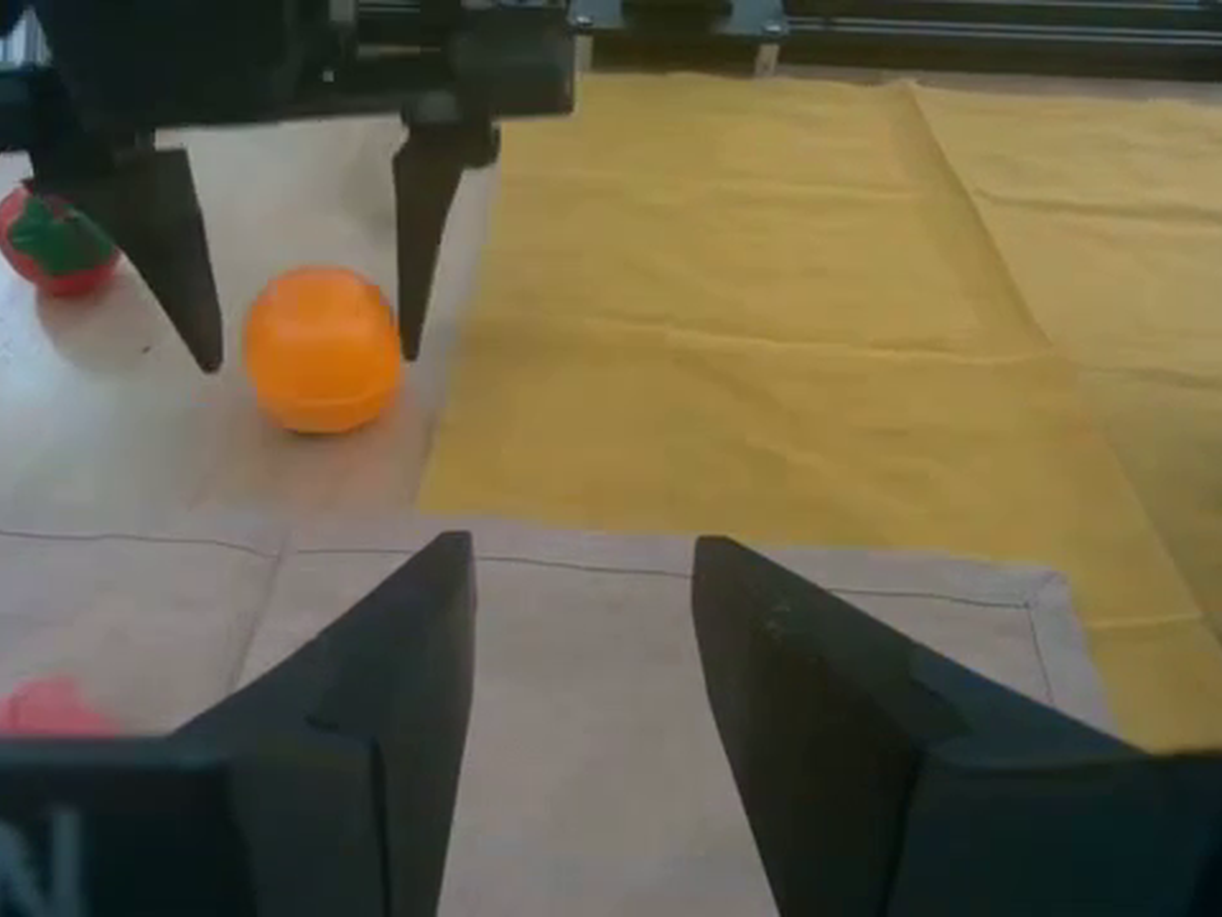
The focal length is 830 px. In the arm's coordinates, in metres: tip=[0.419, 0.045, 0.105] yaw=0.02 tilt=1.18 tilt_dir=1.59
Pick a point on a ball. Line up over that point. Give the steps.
Ball: pixel (324, 350)
Where the gripper would land: (545, 902)
Error right in the picture ≈ -0.066 m
Error up in the picture ≈ 0.147 m
Picture right, in the arm's axes = (cos(yaw), sin(yaw)) = (cos(0.02), sin(0.02)) = (1.000, 0.020)
Picture up, in the arm's axes = (-sin(yaw), cos(yaw)) = (-0.020, 1.000)
Move = error right × picture right + error up × picture up = -0.066 × (1.000, 0.020) + 0.147 × (-0.020, 1.000) = (-0.069, 0.146) m
New position = tip + move = (0.419, 0.045) + (-0.069, 0.146) = (0.350, 0.191) m
Distance to move = √((-0.069)² + 0.146²) = 0.161 m
Lined up before the move (within 0.02 m)? 0.161 ≥ 0.02, so no
